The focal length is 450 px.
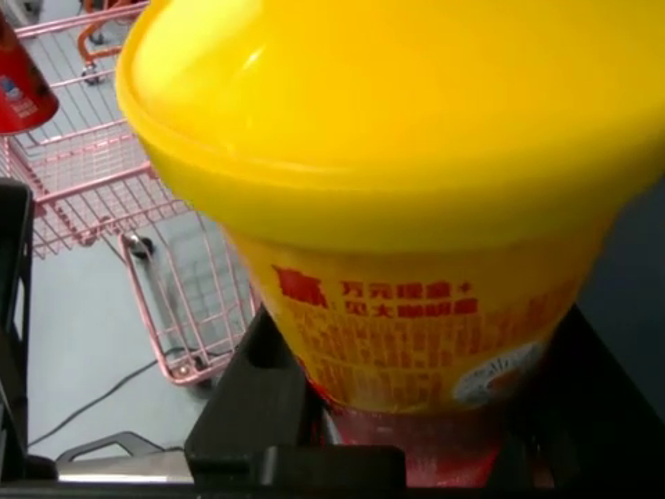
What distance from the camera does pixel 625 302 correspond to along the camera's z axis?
0.799 ft

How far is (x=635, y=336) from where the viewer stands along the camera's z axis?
0.232 metres

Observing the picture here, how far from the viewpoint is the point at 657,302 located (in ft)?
0.789

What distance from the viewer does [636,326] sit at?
9.26 inches
